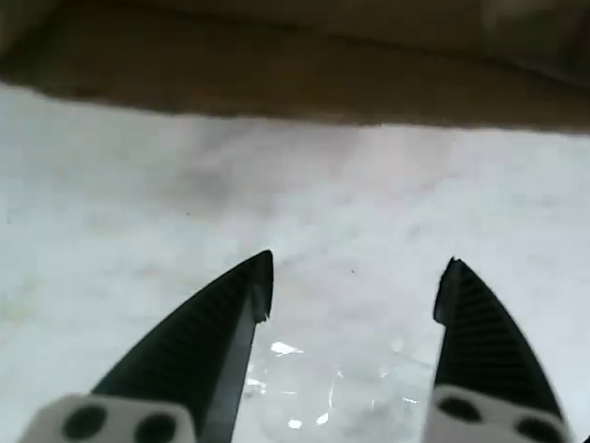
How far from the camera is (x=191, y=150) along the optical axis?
0.453ft

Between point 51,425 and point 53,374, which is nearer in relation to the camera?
point 51,425

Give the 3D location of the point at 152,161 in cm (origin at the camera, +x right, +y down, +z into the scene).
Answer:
(-4.5, -1.9, 13.7)

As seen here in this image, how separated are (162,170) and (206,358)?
68mm

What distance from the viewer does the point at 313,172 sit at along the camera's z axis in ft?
0.511

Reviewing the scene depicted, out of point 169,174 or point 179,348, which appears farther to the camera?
point 169,174

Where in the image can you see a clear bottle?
[335, 401]

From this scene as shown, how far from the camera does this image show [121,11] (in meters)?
0.114

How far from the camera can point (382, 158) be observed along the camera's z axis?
163mm

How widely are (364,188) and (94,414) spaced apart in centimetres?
12.0

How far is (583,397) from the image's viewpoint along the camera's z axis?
32.4cm

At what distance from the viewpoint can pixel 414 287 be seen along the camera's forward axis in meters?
0.204

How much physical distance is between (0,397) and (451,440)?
162 millimetres

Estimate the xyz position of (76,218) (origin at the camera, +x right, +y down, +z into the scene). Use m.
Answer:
(-0.069, -0.001, 0.139)

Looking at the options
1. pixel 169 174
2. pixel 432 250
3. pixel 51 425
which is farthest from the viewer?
pixel 432 250

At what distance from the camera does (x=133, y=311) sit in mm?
159

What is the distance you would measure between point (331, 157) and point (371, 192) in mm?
25

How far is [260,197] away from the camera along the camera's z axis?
0.155 meters
